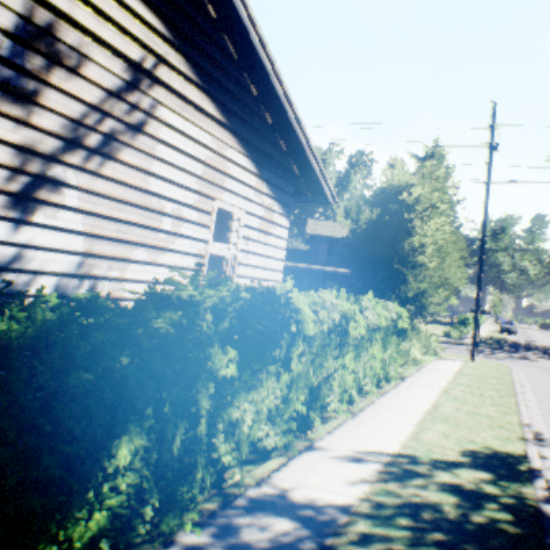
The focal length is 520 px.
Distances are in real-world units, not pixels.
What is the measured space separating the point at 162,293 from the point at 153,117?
2.49m

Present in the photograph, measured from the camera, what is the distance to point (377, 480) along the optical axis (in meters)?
6.69

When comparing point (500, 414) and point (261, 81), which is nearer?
point (261, 81)

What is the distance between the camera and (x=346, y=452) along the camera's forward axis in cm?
774

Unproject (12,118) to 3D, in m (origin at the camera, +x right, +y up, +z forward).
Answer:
(-2.41, 1.48, 5.05)

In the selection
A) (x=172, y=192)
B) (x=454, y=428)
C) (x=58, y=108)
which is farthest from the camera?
(x=454, y=428)

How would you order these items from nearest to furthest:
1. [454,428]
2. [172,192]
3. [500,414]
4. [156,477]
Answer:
[156,477] < [172,192] < [454,428] < [500,414]

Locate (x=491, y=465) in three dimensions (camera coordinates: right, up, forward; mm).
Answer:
(3238, -2799, 7723)

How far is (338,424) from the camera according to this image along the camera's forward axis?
30.5 ft

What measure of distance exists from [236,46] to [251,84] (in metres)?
0.86

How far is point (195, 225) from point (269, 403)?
3002mm

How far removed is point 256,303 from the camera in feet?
20.1

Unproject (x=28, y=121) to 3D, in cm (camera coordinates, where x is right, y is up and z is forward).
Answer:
(-234, 149, 521)

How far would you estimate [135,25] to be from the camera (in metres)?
6.29

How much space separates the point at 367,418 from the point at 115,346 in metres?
6.90

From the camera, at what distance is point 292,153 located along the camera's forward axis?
35.1 ft

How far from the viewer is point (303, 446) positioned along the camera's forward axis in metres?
7.84

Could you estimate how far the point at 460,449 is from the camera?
844cm

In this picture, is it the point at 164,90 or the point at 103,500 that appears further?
the point at 164,90

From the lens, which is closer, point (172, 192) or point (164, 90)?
point (164, 90)

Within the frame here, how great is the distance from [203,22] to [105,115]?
2.52 meters

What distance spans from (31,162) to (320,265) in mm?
45754

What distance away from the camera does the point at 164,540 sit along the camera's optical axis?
15.7 ft
